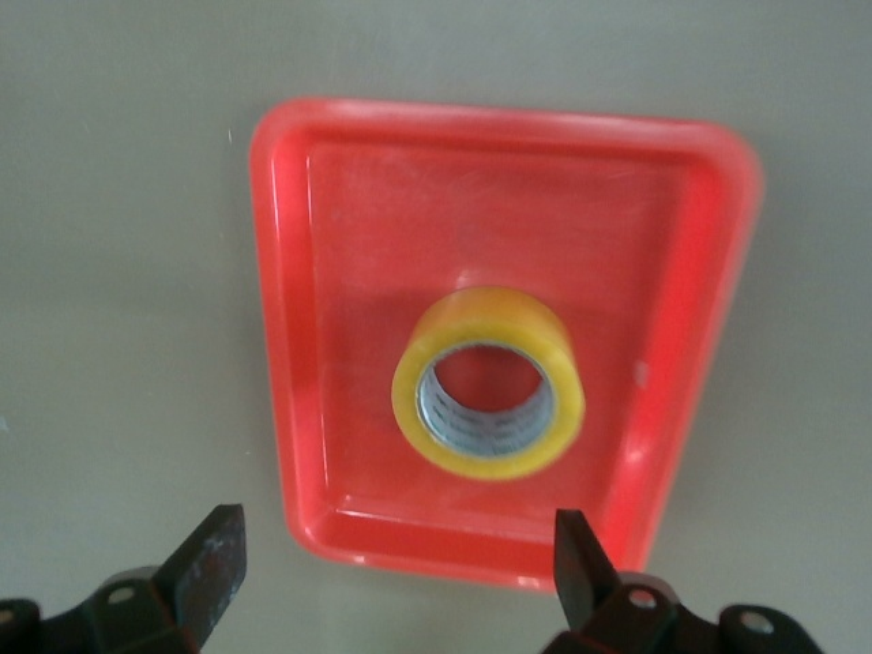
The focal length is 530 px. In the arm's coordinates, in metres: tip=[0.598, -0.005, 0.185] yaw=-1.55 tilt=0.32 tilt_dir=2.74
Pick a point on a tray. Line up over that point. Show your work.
Tray: pixel (286, 341)
Going straight down, the gripper lands at: (451, 337)
Offset right in the picture ≈ -0.106 m
Offset up in the picture ≈ -0.018 m
Picture right, in the arm's axes = (cos(yaw), sin(yaw)) = (cos(-1.55), sin(-1.55)) = (0.021, -1.000)
Picture up, in the arm's axes = (-sin(yaw), cos(yaw)) = (1.000, 0.021)
Move = offset right * picture right + offset up * picture up = -0.106 * (0.021, -1.000) + (-0.018) * (1.000, 0.021) = (-0.020, 0.106) m
Target = tip + move = (0.598, -0.005) + (-0.020, 0.106) = (0.578, 0.101) m
Distance to move = sqrt((-0.020)^2 + 0.106^2) = 0.108 m
Already lined up (within 0.02 m)? 0.108 >= 0.02, so no
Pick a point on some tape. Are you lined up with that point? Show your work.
Tape: pixel (488, 402)
Going straight down, the gripper lands at: (451, 337)
Offset right in the picture ≈ 0.020 m
Offset up in the picture ≈ -0.073 m
Picture right, in the arm's axes = (cos(yaw), sin(yaw)) = (cos(-1.55), sin(-1.55)) = (0.021, -1.000)
Picture up, in the arm's axes = (-sin(yaw), cos(yaw)) = (1.000, 0.021)
Move = offset right * picture right + offset up * picture up = 0.020 * (0.021, -1.000) + (-0.073) * (1.000, 0.021) = (-0.073, -0.022) m
Target = tip + move = (0.598, -0.005) + (-0.073, -0.022) = (0.525, -0.027) m
Distance to move = sqrt((-0.073)^2 + (-0.022)^2) = 0.076 m
Lined up (within 0.02 m)? 0.076 >= 0.02, so no
